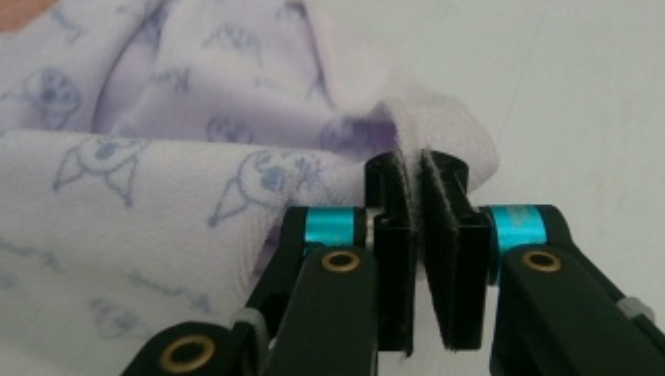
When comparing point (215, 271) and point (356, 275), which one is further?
point (215, 271)

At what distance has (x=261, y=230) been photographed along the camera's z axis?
0.12 metres

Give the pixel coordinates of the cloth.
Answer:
(135, 131)

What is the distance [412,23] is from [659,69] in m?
0.17

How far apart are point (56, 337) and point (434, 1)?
332 millimetres

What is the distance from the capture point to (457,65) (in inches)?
11.53

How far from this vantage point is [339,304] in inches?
2.40

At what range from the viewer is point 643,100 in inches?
9.54

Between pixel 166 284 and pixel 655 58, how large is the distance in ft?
0.99

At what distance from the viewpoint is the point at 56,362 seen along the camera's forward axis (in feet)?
0.68

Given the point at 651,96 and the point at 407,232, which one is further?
the point at 651,96

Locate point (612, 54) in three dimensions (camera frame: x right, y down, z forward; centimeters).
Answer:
(18.0, -8.6, 27.2)

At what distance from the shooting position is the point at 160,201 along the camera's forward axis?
12.7 centimetres

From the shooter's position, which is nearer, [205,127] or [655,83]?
[205,127]

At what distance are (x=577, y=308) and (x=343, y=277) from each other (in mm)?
32

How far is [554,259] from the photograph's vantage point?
6.8 centimetres

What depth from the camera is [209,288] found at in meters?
0.12

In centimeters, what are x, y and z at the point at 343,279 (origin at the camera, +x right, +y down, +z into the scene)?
(0.2, 1.3, 6.5)
